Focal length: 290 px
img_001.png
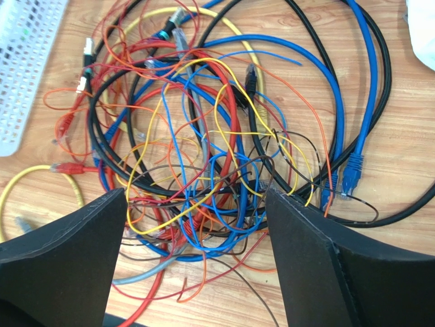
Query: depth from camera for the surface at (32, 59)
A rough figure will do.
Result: 373 millimetres.
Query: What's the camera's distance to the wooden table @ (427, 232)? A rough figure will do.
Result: 270 millimetres.
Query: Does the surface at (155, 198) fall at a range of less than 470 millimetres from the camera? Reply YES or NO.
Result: YES.
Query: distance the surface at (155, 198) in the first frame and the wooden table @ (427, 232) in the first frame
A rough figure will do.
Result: 257 millimetres.
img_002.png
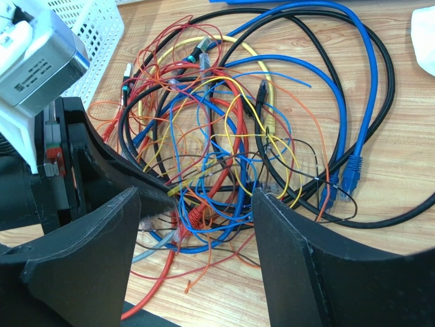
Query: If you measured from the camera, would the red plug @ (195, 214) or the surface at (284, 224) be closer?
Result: The surface at (284, 224).
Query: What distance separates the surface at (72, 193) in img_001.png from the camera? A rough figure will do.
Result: 353 millimetres.
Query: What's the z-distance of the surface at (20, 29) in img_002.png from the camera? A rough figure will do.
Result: 125 millimetres.
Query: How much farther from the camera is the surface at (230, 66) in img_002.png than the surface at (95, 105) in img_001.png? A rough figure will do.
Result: 97 millimetres.
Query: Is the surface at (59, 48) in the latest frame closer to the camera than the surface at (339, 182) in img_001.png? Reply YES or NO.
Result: YES.
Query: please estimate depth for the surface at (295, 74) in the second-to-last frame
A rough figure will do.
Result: 327 millimetres.
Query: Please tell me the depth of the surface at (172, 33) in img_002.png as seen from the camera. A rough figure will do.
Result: 467 millimetres.
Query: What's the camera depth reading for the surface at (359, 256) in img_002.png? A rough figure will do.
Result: 64 millimetres.
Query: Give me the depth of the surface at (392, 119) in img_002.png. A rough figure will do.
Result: 305 millimetres.
